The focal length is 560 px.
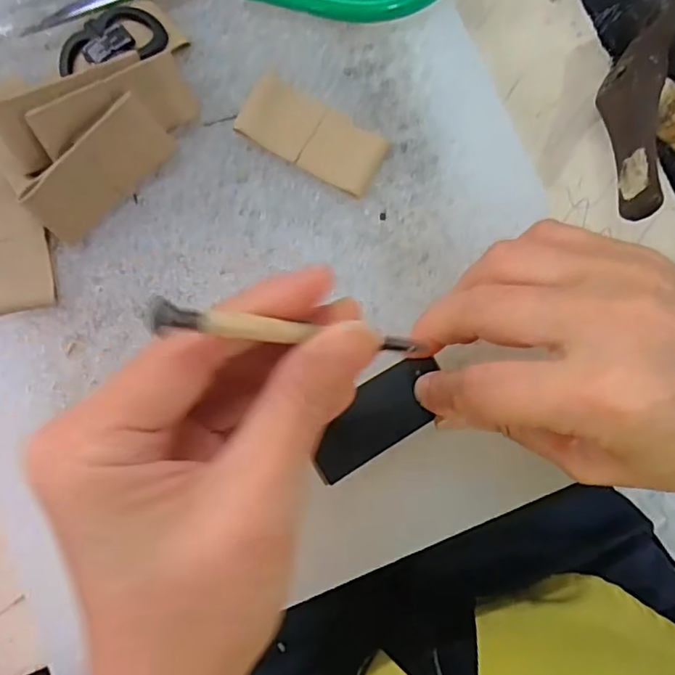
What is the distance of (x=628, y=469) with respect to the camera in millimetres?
176

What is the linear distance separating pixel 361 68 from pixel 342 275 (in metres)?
0.09

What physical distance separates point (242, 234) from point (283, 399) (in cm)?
11.3

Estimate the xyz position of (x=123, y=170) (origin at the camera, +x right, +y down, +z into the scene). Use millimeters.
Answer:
(-87, -68, 228)

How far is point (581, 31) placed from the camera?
10.35 inches

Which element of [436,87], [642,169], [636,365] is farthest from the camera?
[436,87]

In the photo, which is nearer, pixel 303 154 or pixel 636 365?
pixel 636 365

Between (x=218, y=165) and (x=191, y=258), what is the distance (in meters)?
0.04

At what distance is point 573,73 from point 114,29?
0.21m

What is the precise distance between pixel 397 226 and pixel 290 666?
0.857 feet

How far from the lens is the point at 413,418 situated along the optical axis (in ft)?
0.71

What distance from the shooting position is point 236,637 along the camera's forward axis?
13.3 cm

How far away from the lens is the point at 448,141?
23.9 cm

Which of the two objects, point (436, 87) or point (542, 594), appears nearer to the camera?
point (436, 87)

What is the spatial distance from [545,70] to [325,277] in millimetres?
187

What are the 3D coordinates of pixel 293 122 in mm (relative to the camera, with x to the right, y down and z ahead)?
(-18, -91, 235)

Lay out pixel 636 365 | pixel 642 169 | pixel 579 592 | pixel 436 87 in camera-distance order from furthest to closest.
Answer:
pixel 579 592 > pixel 436 87 > pixel 642 169 > pixel 636 365

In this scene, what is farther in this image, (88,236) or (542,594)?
(542,594)

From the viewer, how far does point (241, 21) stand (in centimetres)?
24.5

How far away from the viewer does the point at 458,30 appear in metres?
0.24

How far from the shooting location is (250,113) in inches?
9.16

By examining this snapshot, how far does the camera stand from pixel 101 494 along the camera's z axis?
0.13 meters

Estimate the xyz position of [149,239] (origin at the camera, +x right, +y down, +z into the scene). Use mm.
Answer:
(-79, -41, 234)
